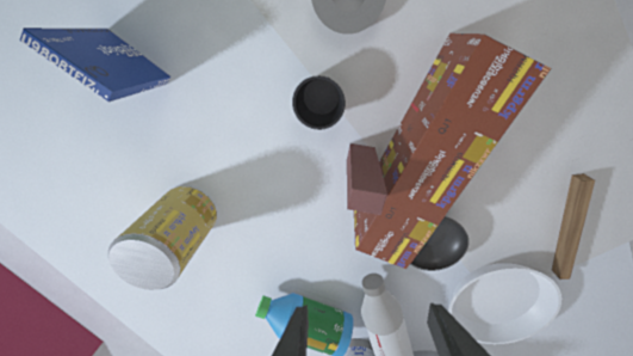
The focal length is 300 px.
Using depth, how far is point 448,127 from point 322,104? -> 5.4 in
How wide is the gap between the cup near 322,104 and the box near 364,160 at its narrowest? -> 1.4 in
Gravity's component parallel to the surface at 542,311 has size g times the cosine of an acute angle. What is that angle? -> 29°
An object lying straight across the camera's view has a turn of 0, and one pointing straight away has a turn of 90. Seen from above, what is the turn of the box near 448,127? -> 68°
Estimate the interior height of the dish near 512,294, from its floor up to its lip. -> 0.9 in
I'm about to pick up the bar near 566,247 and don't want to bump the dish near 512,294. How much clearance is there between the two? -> 0.3 in
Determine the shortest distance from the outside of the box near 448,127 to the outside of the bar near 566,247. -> 6.0 in
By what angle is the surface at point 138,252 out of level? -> 0°
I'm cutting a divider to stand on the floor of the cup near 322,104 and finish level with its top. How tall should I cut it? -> 1.4 in
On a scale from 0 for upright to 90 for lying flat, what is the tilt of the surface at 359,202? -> 90°
